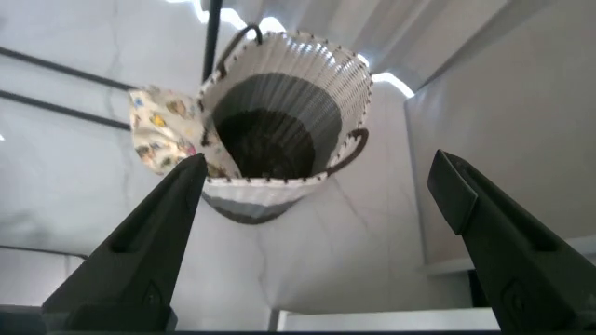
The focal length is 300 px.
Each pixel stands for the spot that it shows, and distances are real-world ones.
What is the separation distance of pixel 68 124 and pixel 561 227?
1.44m

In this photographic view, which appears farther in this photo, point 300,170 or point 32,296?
point 300,170

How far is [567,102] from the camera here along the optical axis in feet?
2.88

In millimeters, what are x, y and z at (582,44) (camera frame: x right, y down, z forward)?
(864, -367, 890)

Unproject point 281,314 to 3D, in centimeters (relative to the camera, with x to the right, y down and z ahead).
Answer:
(-3.6, 39.3, 79.8)

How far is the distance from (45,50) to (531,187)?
1586mm

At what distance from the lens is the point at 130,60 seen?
1050 mm

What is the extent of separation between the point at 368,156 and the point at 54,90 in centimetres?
113.0

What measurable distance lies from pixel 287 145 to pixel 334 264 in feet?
1.46

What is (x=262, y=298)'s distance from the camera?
90.4cm

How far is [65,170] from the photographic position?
83.9 cm

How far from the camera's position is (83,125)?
2.965ft

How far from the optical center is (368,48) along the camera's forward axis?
142.9 cm

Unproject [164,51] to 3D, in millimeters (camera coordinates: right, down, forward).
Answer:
(-486, -427, 1113)

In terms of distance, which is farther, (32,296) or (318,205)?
(318,205)

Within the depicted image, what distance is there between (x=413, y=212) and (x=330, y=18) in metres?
0.92

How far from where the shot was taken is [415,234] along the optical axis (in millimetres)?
1217

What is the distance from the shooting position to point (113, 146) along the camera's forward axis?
0.91 m

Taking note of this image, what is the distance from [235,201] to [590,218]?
909 millimetres

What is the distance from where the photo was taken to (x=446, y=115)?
125.8 centimetres
